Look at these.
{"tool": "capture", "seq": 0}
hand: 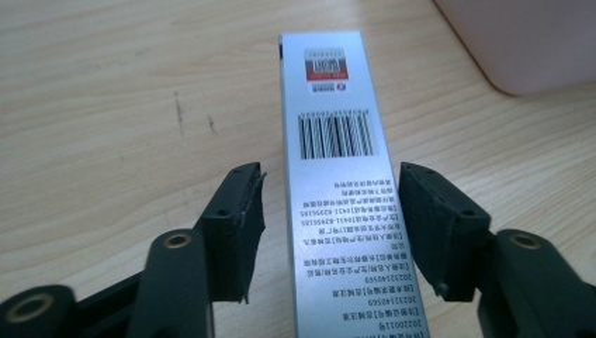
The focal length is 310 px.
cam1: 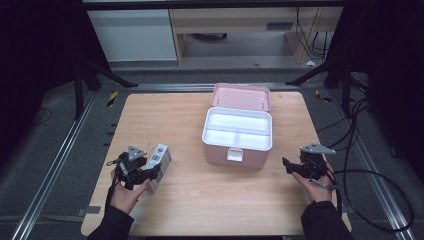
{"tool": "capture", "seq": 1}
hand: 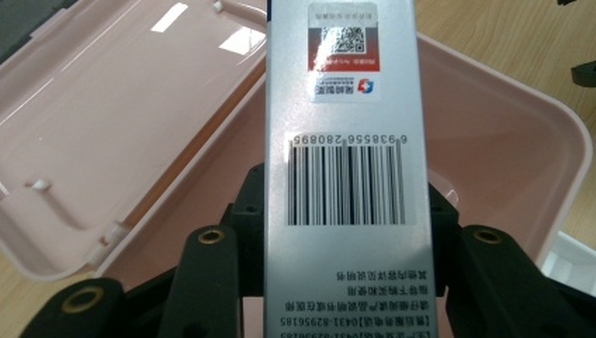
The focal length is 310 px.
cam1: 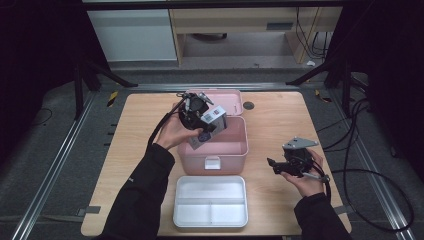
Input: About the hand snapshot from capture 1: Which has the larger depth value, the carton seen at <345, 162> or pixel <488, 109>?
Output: pixel <488, 109>
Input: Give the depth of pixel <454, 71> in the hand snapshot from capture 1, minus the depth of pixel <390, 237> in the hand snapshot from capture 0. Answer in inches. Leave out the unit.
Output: 3.5
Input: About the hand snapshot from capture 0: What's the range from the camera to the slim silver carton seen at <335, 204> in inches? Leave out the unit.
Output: 4.0
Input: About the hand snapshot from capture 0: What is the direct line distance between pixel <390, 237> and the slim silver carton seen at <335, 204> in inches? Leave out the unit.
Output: 1.0
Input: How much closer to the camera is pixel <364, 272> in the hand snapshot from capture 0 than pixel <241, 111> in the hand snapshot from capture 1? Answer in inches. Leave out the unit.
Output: 2.6
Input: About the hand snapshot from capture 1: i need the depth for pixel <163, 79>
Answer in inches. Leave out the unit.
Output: 8.3
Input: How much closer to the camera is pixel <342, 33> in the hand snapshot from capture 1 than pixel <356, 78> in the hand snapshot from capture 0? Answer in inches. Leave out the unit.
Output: 1.9
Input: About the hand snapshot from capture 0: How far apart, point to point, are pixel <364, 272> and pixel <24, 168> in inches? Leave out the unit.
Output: 9.2
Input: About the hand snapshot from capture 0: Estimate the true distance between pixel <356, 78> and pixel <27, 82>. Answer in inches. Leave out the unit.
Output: 10.4
